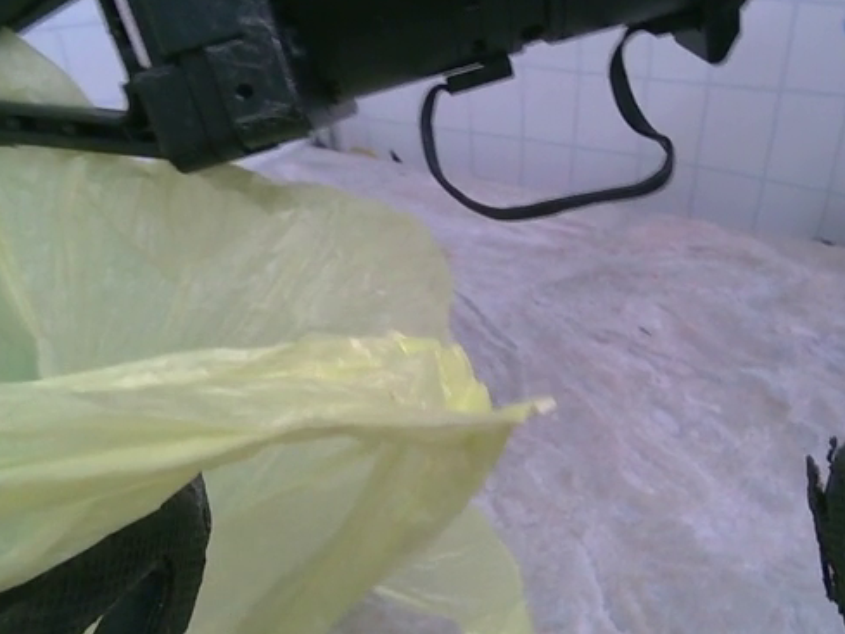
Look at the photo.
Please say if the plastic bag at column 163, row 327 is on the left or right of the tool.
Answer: left
